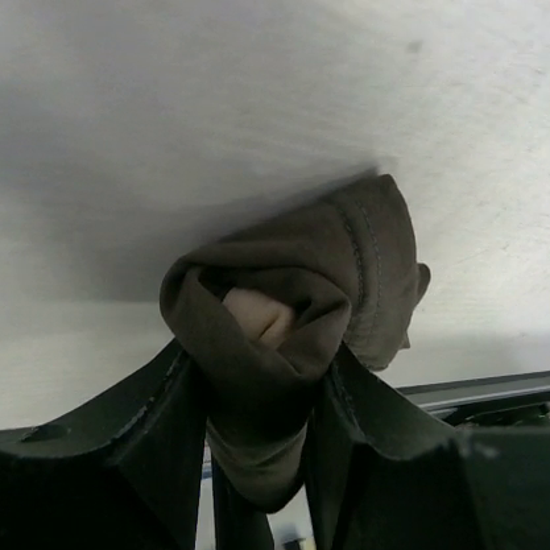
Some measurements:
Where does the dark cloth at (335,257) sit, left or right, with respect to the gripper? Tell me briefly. To reach the dark cloth at (335,257), the hand has to go right.
